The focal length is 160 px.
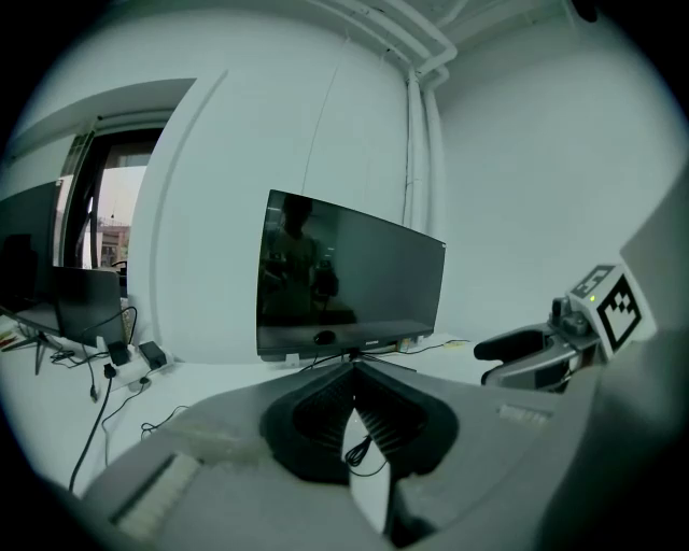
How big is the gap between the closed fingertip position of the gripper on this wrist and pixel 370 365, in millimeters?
16

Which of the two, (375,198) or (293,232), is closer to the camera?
(293,232)

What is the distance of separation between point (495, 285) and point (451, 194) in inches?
24.72

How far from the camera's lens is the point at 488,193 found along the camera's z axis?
69.1cm

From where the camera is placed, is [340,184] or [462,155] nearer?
[340,184]

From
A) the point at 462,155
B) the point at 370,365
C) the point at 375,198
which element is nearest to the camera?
the point at 370,365

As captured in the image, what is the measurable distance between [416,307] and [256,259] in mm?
545

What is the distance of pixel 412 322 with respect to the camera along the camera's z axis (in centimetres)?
52.3

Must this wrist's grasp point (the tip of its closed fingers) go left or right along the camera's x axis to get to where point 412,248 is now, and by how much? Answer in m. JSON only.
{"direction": "right", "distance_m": 0.195}

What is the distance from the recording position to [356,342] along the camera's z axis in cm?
43.0

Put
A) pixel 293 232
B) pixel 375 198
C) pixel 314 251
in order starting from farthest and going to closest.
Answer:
pixel 375 198
pixel 314 251
pixel 293 232

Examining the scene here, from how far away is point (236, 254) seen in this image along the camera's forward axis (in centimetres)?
44.5

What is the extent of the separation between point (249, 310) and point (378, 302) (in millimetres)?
409

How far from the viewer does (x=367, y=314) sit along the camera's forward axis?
1.426 feet

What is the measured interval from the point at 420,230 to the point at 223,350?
0.908m

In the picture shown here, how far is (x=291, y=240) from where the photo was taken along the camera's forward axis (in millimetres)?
327

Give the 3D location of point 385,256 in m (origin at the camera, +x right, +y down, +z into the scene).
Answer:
(0.105, -0.060, 0.440)

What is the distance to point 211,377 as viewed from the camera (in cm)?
30.9

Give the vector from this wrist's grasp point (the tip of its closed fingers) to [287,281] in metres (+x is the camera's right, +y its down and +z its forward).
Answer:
(-0.135, -0.047, 0.223)

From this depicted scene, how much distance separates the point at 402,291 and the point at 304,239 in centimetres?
32.1

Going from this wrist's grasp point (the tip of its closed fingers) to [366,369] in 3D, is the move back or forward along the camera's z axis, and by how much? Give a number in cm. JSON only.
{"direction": "back", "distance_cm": 1.8}

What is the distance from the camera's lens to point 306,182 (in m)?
0.528

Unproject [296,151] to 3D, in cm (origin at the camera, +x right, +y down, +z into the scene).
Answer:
(-18.8, -46.8, 49.2)

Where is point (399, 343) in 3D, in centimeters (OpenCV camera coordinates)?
(20.9, 26.3, 61.0)

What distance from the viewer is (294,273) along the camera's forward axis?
1.108 ft

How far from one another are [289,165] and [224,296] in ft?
1.623

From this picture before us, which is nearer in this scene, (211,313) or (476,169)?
(211,313)
